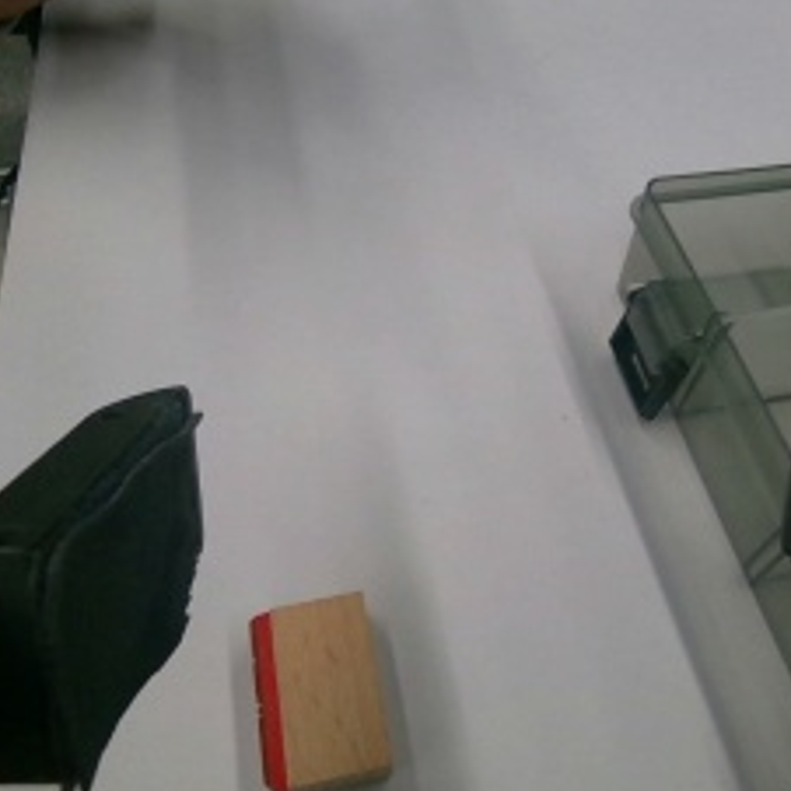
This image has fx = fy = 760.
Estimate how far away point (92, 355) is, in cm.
21.7
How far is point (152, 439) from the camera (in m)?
0.082
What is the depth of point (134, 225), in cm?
24.7
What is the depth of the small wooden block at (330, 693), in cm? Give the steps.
Actual span ~ 2.4 cm
Edge pixels: (261, 704), (379, 686)
Span in pixels = sqrt((379 - 261)**2 + (704 - 686)**2) = 119 px
Distance = focal length * actual span / span in pixels = 760 * 2.4 / 119 = 15.3 cm
